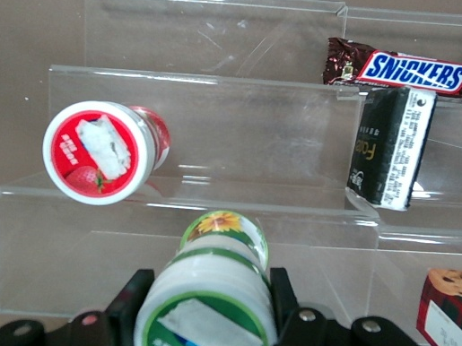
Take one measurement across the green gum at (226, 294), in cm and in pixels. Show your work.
Real size ≈ 4.5 cm
Edges: (147, 294), (270, 294)
Size in the image = 270 - 147 = 123 px
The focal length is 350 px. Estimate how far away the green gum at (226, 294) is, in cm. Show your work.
Distance from the camera = focal length · real size / size in the image = 350 · 4.5 / 123 = 12.8 cm
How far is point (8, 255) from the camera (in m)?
0.208
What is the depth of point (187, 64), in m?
0.335
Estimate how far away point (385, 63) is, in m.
0.292
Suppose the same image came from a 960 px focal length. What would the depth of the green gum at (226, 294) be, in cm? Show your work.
Distance from the camera = focal length · real size / size in the image = 960 · 4.5 / 123 = 35.1 cm
